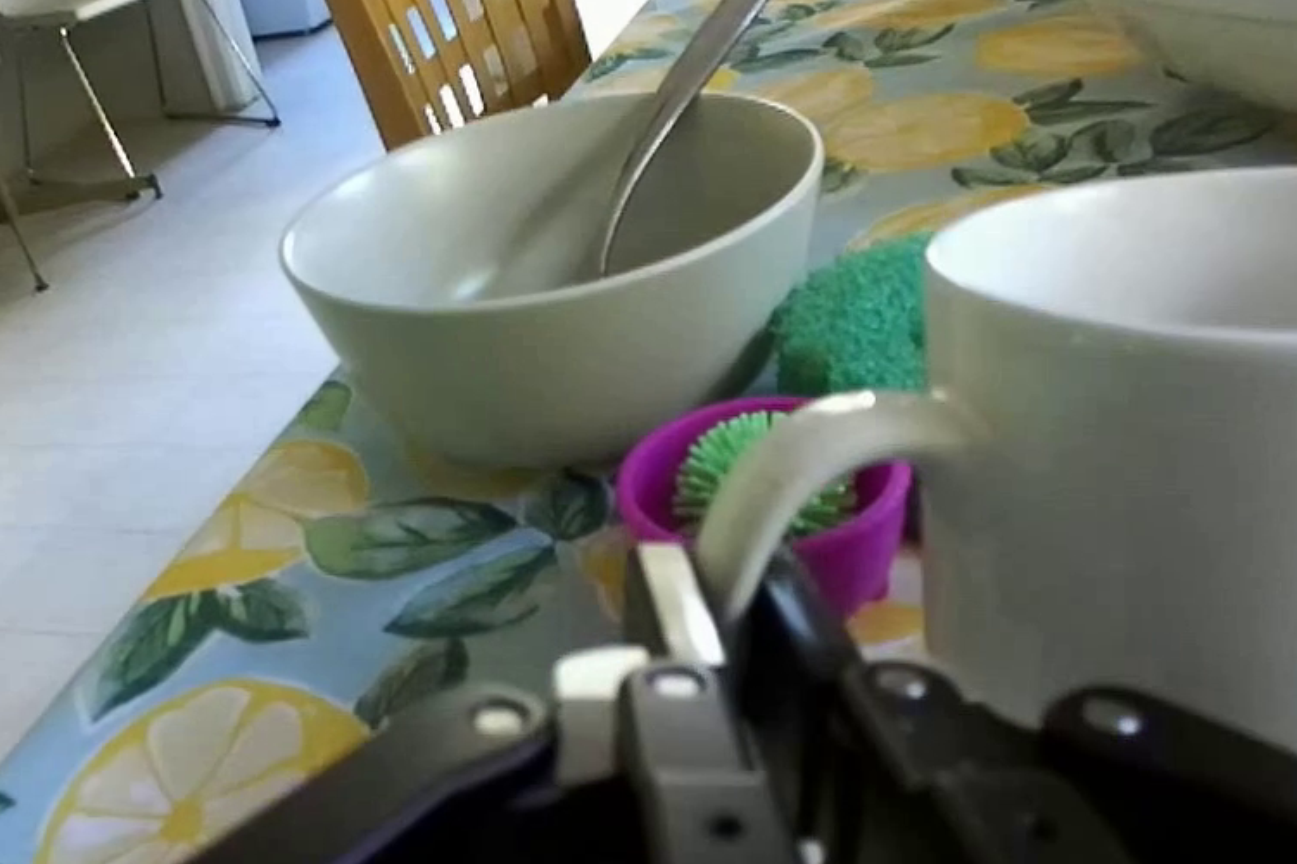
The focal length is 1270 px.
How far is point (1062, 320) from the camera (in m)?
0.125
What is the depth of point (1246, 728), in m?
0.129
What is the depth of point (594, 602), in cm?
28.9
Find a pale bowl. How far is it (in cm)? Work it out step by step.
Position in the image: (522, 362)
Edge pixels: (305, 302), (809, 262)
Apparent size = √((809 - 305)² + (302 - 262)²) = 506 px
Real size ≈ 12.4 cm
Distance from the camera = focal length · real size / apparent size = 1270 · 12.4 / 506 = 31.1 cm
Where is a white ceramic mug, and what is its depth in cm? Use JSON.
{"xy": [1249, 534], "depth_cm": 12.0}
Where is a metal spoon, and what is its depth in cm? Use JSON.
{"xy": [689, 73], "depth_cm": 37.5}
